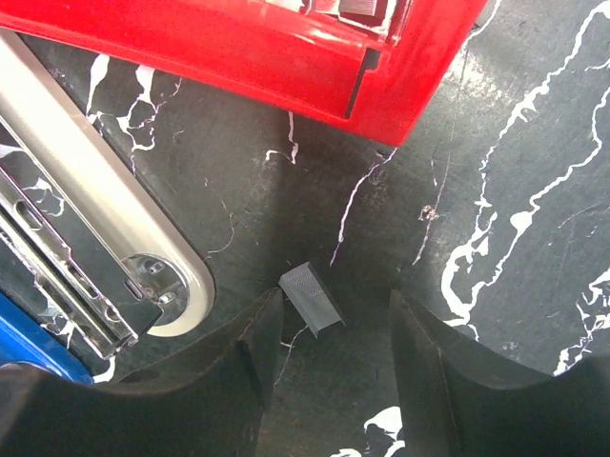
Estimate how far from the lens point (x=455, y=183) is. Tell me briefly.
Approximately 13.4 cm.

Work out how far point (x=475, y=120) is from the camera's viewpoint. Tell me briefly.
12.6 cm or so.

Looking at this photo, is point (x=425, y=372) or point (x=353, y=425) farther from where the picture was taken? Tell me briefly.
Point (x=353, y=425) is further away.

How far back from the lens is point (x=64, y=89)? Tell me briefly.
Approximately 14.0 cm.

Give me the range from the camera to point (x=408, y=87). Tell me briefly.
Looks like 8.0 cm.

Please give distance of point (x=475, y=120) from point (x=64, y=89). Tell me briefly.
approx 13.2 cm

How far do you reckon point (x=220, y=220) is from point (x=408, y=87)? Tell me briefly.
8.8 cm or so.

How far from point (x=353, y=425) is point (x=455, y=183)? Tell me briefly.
Looks like 11.0 cm.

